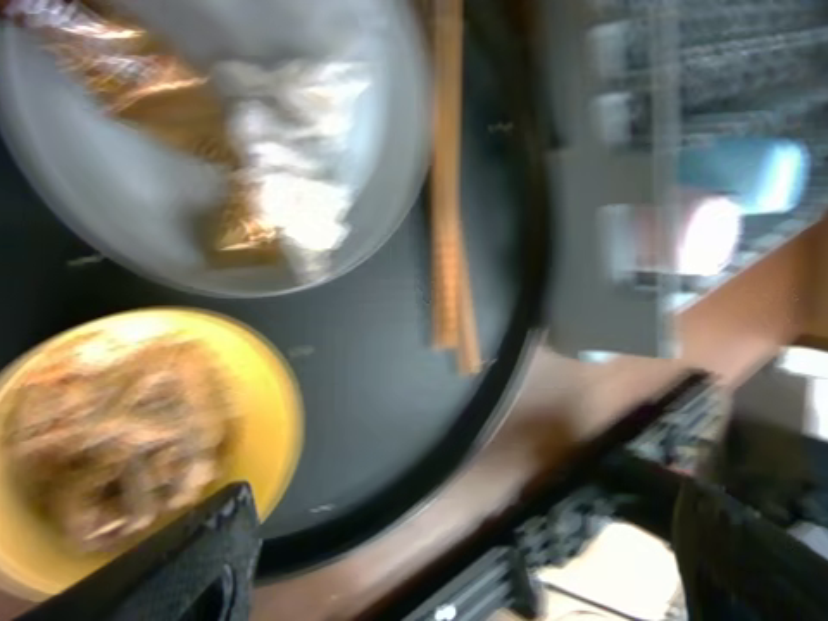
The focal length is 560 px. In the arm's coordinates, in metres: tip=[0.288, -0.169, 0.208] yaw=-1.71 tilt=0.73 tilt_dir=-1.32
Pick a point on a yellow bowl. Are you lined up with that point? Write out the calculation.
Yellow bowl: at (14, 551)
Spot straight below the gripper: (182, 318)
Error right in the image ≈ -0.067 m
Error up in the image ≈ -0.082 m
Image right, in the arm's axes = (cos(yaw), sin(yaw)) = (cos(-1.71), sin(-1.71)) = (-0.139, -0.990)
Image up, in the arm's axes = (-sin(yaw), cos(yaw)) = (0.990, -0.139)
Move = error right × image right + error up × image up = -0.067 × (-0.139, -0.990) + (-0.082) × (0.990, -0.139) = (-0.072, 0.078) m
New position = tip + move = (0.288, -0.169) + (-0.072, 0.078) = (0.216, -0.091) m
Distance to move = √((-0.072)² + 0.078²) = 0.106 m
Lined up (within 0.02 m)? 0.106 ≥ 0.02, so no
